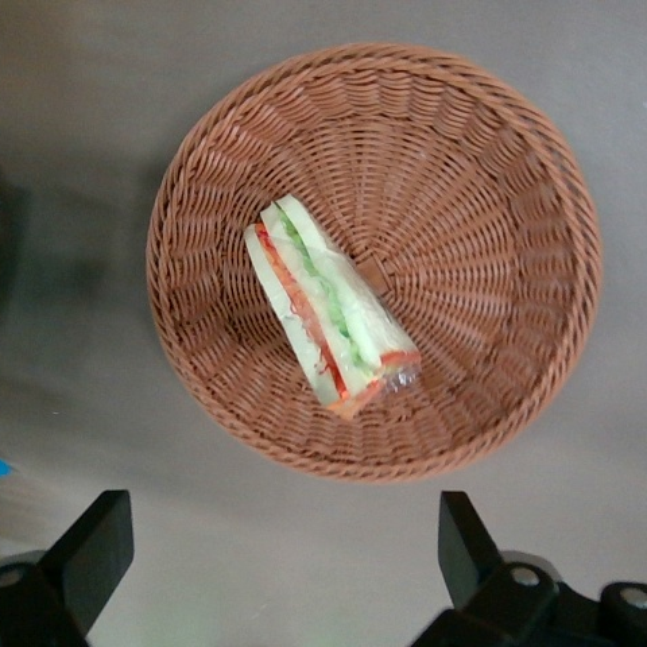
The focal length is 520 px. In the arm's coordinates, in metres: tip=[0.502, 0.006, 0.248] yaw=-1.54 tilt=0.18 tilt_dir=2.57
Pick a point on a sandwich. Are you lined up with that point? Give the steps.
Sandwich: pixel (356, 353)
Where the gripper would land: (330, 348)
Offset right in the picture ≈ 0.015 m
Offset up in the picture ≈ -0.002 m
Picture right, in the arm's axes = (cos(yaw), sin(yaw)) = (cos(-1.54), sin(-1.54)) = (0.031, -1.000)
Picture up, in the arm's axes = (-sin(yaw), cos(yaw)) = (1.000, 0.031)
Move = offset right × picture right + offset up × picture up = 0.015 × (0.031, -1.000) + (-0.002) × (1.000, 0.031) = (-0.002, -0.015) m
Target = tip + move = (0.502, 0.006) + (-0.002, -0.015) = (0.500, -0.009) m
Distance to move = √((-0.002)² + (-0.015)²) = 0.015 m
Lined up (within 0.02 m)? 0.015 < 0.02, so yes
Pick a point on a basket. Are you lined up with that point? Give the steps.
Basket: pixel (437, 175)
Where the gripper would land: (330, 348)
Offset right in the picture ≈ 0.064 m
Offset up in the picture ≈ 0.089 m
Picture right, in the arm's axes = (cos(yaw), sin(yaw)) = (cos(-1.54), sin(-1.54)) = (0.031, -1.000)
Picture up, in the arm's axes = (-sin(yaw), cos(yaw)) = (1.000, 0.031)
Move = offset right × picture right + offset up × picture up = 0.064 × (0.031, -1.000) + 0.089 × (1.000, 0.031) = (0.091, -0.061) m
Target = tip + move = (0.502, 0.006) + (0.091, -0.061) = (0.593, -0.055) m
Distance to move = √(0.091² + (-0.061)²) = 0.110 m
Lined up (within 0.02 m)? 0.110 ≥ 0.02, so no
